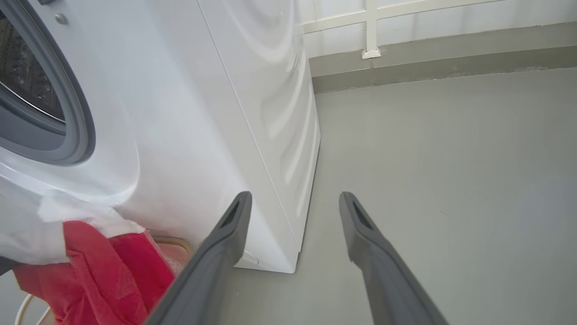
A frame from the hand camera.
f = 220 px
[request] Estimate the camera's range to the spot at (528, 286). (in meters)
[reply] 0.300 m
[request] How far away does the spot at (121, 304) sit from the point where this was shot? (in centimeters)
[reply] 22.4 cm
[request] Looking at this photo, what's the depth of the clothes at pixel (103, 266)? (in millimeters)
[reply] 228 mm
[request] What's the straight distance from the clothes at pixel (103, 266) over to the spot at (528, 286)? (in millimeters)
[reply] 555 mm
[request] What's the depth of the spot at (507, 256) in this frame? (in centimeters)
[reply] 33.6 cm
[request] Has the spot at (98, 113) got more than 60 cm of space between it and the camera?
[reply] no
